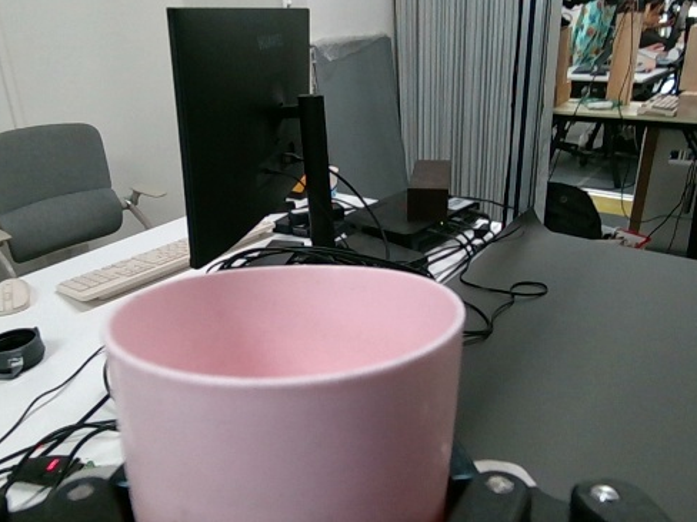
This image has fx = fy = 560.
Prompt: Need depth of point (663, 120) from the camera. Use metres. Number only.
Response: 2.220

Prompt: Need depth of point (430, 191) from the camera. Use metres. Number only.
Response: 1.094

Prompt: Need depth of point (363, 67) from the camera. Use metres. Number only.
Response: 2.326

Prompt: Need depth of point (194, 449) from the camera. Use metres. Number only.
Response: 0.084

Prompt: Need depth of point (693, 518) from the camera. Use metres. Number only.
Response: 0.515

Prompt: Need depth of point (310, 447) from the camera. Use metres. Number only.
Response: 0.083

